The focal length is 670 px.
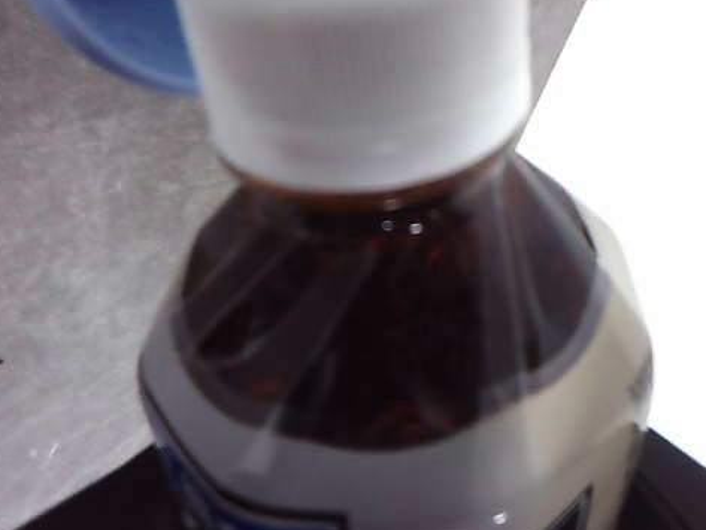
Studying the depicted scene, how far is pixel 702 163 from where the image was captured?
1.904 feet

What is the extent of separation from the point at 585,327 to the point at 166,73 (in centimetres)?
6.5

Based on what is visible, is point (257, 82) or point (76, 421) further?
point (76, 421)

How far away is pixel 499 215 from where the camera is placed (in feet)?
0.212

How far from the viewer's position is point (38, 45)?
209 millimetres

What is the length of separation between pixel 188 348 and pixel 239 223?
14 mm

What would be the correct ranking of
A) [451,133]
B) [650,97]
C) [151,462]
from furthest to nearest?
[650,97], [151,462], [451,133]

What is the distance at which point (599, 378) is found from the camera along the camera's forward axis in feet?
0.203

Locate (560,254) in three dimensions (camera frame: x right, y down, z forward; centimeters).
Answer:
(2.3, -0.1, 7.3)

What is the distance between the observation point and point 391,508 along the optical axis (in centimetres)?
5.1

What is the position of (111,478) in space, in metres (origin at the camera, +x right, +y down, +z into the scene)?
(-0.029, 0.026, 0.087)

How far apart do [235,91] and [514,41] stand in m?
0.028

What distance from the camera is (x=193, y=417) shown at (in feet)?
0.209

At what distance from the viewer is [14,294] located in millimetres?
278

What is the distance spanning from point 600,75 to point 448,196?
0.606 metres

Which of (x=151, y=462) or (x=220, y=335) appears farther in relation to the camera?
(x=151, y=462)

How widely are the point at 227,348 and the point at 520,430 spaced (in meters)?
0.027

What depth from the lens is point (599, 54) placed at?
590 mm

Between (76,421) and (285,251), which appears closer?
(285,251)

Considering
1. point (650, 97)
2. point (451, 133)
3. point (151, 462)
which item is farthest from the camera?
point (650, 97)

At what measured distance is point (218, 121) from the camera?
0.067 m

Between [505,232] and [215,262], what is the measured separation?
30 millimetres

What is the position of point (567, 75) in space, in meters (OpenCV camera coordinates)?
(0.205, -0.181, 0.621)
